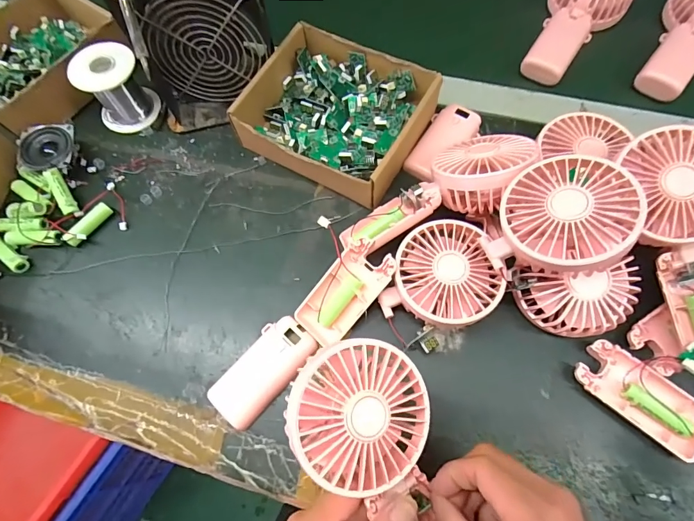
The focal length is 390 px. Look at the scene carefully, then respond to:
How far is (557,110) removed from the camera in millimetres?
422

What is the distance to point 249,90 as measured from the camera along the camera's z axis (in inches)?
15.05

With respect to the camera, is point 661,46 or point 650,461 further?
point 661,46

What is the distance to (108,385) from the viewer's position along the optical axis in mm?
337

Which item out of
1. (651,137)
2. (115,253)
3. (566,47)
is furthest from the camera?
(566,47)

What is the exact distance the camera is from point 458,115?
40.7 centimetres

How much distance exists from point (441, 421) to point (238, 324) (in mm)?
192

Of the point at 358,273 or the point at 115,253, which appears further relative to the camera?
the point at 115,253

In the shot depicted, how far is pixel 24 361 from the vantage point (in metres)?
0.347

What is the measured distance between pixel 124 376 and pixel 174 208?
16.5 centimetres

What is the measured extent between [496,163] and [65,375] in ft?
1.331

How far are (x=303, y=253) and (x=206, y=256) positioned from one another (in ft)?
0.302

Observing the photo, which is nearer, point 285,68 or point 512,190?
point 512,190

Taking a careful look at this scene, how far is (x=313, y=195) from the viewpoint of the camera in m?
0.397

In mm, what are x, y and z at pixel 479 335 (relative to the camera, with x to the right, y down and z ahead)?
(114, 64, 340)

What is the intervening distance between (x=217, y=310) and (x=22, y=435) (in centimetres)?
60.9

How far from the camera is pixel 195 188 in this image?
405mm

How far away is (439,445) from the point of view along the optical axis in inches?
12.33

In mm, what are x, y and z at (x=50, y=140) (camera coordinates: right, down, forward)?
(-306, -124, 407)

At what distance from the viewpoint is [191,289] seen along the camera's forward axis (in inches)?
14.41

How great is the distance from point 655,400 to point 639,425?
0.89 inches

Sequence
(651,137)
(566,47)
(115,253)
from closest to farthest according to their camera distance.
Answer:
(651,137) → (115,253) → (566,47)

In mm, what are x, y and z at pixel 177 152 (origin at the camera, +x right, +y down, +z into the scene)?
(-181, -115, 422)
